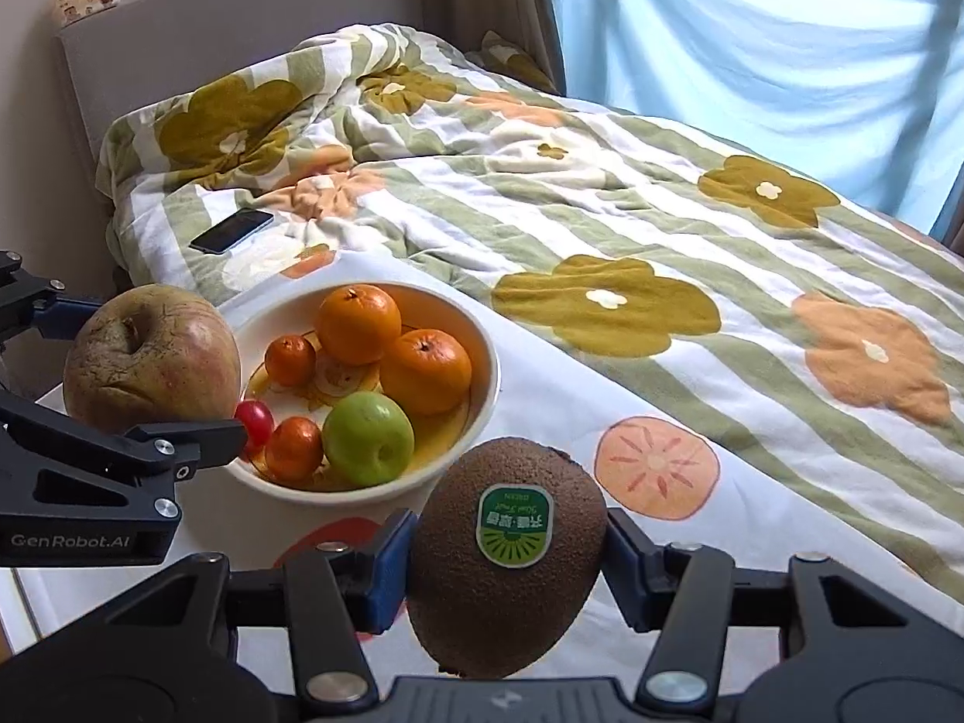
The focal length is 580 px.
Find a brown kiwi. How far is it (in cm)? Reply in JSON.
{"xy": [506, 554], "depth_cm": 11.6}
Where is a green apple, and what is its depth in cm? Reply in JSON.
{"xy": [369, 438], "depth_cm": 30.9}
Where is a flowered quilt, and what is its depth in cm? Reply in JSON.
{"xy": [652, 233], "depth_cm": 91.8}
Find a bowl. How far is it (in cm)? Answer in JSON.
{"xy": [489, 372], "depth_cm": 36.5}
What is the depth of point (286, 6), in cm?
115.6
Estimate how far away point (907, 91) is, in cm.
102.2
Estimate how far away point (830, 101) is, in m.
1.173
